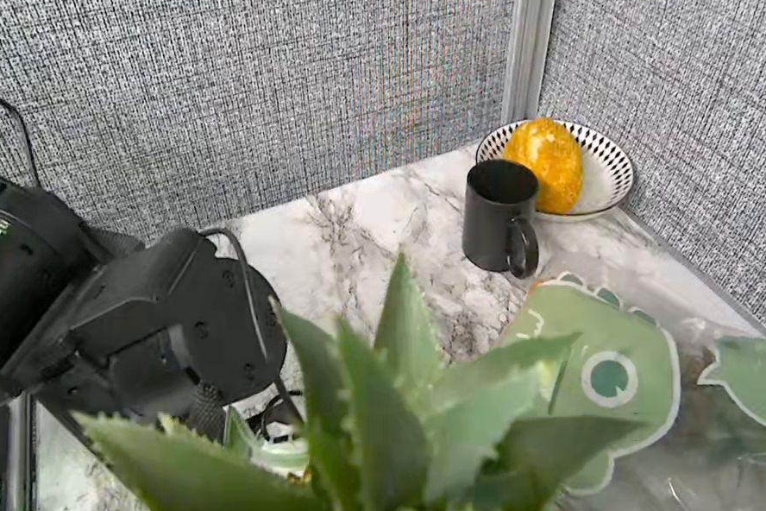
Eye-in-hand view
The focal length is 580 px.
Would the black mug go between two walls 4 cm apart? No
